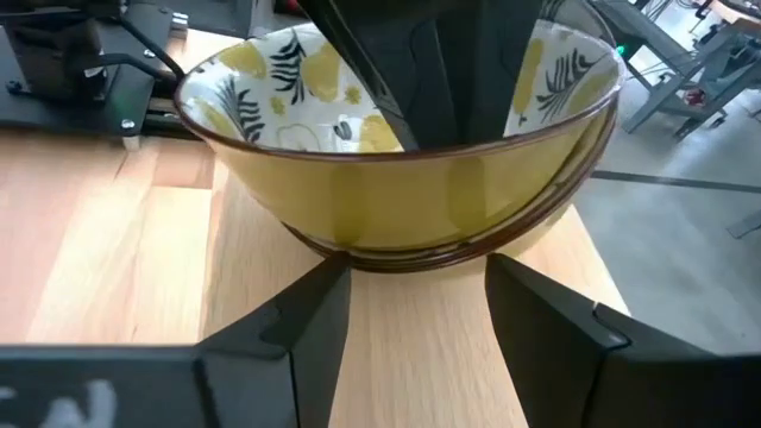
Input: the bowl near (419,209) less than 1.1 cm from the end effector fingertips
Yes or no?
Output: no
